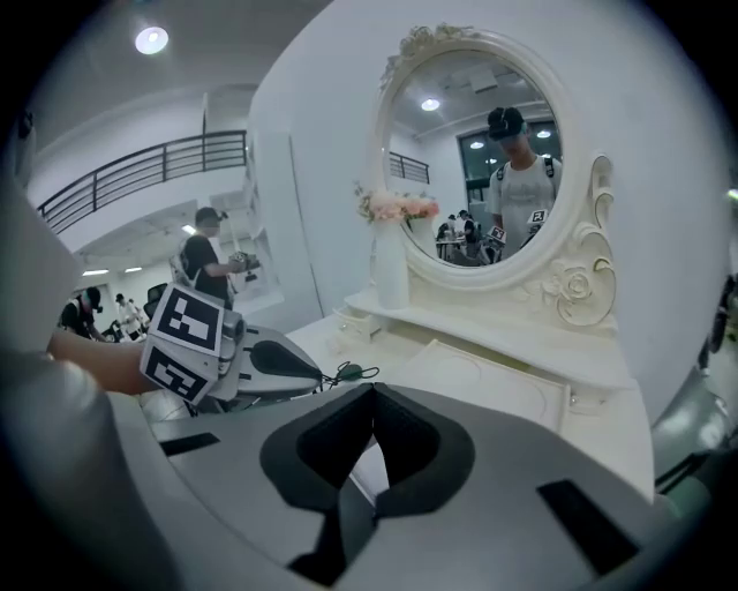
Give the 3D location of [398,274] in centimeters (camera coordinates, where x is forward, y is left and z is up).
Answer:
(45.2, -6.5, 6.3)

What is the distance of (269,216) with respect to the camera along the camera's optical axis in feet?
3.071

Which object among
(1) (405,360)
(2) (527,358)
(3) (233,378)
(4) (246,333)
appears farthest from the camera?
(1) (405,360)

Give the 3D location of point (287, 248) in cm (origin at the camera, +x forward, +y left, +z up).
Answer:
(105.6, 56.6, 32.4)

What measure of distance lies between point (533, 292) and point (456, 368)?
8.88 inches

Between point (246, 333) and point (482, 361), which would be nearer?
point (246, 333)

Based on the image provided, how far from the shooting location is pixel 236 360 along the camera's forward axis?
0.148 metres

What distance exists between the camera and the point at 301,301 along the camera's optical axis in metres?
1.187

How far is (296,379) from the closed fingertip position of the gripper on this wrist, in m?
0.115

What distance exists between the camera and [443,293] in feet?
1.440

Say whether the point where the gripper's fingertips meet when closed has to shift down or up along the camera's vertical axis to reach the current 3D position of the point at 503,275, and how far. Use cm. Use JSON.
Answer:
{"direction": "up", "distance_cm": 10.0}

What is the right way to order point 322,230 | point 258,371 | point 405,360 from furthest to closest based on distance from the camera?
point 322,230, point 405,360, point 258,371

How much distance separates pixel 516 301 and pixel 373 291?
0.447 meters

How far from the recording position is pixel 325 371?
0.401 metres

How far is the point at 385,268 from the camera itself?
0.456m

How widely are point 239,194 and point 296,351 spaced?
11.821 feet

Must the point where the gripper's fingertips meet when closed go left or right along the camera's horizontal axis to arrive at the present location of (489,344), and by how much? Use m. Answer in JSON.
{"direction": "right", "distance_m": 0.214}

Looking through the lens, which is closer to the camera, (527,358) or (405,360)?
(527,358)

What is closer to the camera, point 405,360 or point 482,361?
point 482,361

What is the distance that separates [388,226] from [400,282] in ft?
0.479

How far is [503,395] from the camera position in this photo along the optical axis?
0.612 ft

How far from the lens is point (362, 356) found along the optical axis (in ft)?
1.449

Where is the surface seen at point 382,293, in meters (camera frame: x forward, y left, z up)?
(0.485, -0.024, 0.012)

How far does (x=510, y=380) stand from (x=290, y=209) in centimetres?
130.1

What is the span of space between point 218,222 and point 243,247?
0.628 m

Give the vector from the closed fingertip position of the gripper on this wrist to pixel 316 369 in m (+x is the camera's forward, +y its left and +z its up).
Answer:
(0.107, 0.068, -0.041)

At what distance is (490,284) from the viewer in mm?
337
